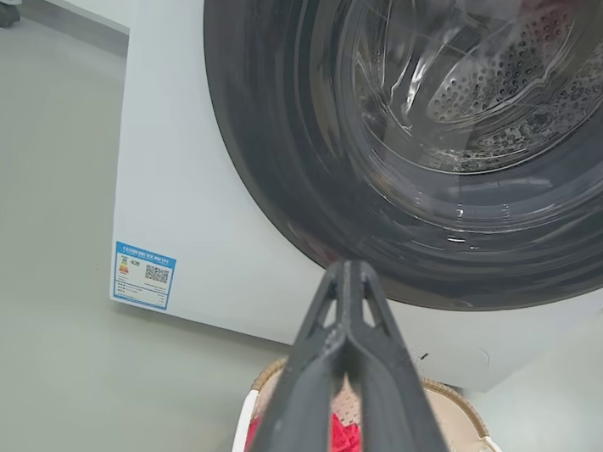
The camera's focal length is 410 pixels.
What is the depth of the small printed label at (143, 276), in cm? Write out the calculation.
Physical span ≈ 7.1 cm
Edges: (115, 269), (171, 284)
Span in the image = √((171 − 115)² + (284 − 269)²) = 58 px
Depth = focal length × physical span / span in the image = 410 × 7.1 / 58 = 50.2 cm
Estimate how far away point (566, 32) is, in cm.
34.3
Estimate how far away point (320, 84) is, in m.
0.342
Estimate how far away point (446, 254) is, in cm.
44.3
